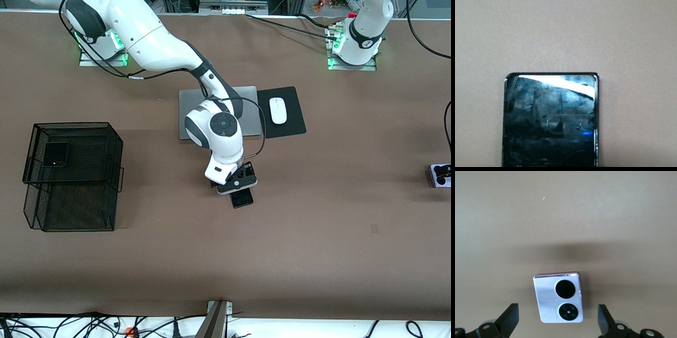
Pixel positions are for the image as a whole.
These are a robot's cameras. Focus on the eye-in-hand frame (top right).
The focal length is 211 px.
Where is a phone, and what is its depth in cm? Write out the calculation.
Pixel: (551, 136)
Edges: (502, 152), (597, 153)
Apparent size = sqrt((597 - 502)**2 + (153 - 152)**2) = 95 px
Actual size ~ 7.3 cm
Depth = focal length * actual size / apparent size = 211 * 7.3 / 95 = 16.2 cm
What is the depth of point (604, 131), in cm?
16.8
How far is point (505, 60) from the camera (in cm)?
17.4
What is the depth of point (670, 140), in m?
0.17
